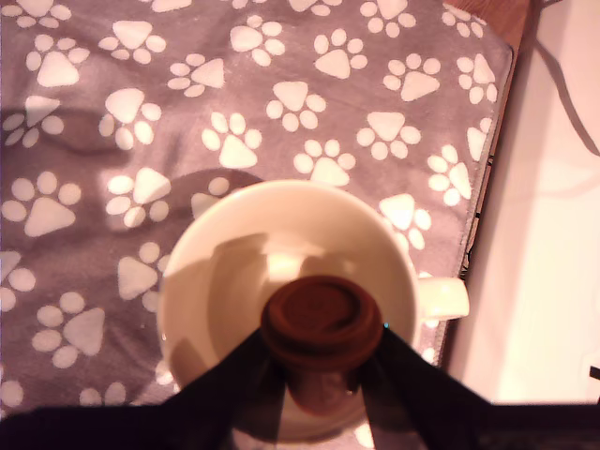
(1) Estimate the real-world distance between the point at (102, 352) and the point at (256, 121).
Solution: ~0.137 m
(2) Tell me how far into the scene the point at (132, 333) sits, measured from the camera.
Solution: ~0.195 m
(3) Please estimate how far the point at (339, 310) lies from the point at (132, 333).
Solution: ~0.130 m
